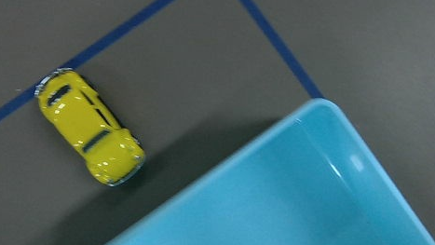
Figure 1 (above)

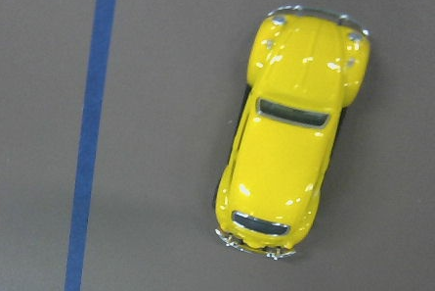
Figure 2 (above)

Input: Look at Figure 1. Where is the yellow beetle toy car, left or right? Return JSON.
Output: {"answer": "left"}
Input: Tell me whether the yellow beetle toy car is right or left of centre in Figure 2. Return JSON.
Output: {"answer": "right"}
